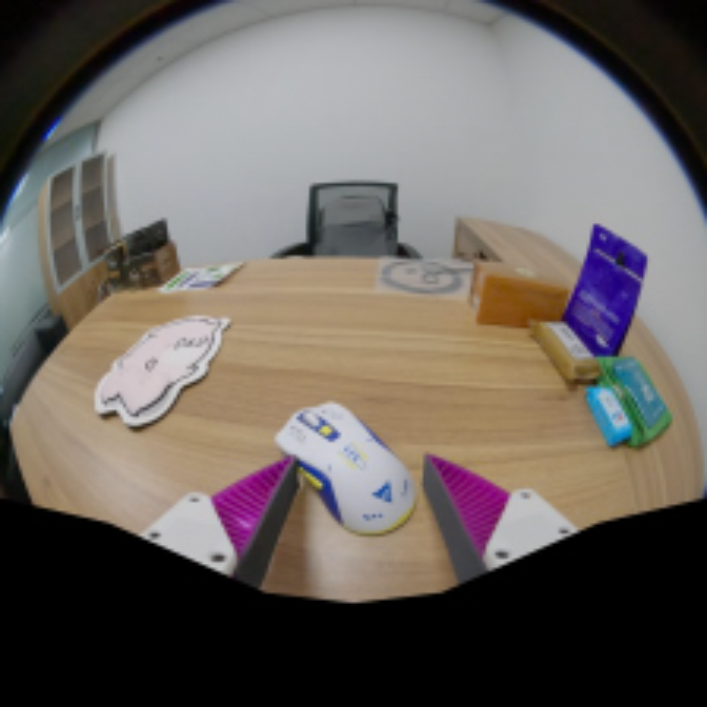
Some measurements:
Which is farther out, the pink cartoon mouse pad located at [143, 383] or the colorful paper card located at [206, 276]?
colorful paper card
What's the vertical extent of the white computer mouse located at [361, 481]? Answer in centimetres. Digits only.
3.5
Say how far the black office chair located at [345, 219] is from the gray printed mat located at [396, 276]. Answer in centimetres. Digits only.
71.9
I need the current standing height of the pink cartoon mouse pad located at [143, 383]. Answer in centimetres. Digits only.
1.7
